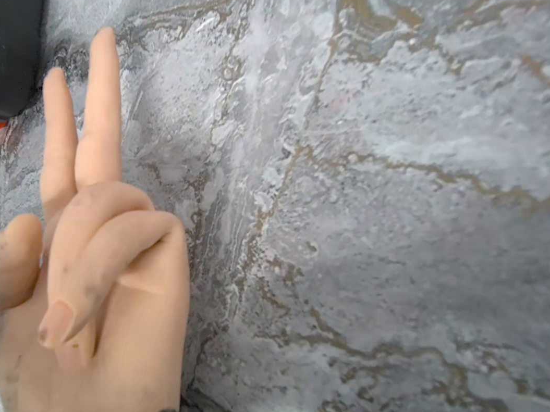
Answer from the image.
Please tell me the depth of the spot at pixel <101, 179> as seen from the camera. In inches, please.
The camera is 5.4 in from the spot at pixel <101, 179>.

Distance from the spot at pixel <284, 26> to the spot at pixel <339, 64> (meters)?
I'd say 0.029 m.

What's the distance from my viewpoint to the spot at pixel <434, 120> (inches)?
4.9 in, roughly.

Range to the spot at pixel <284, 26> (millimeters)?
About 149 mm from the camera.

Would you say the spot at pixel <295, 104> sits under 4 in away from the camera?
no

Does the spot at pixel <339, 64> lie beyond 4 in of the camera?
yes

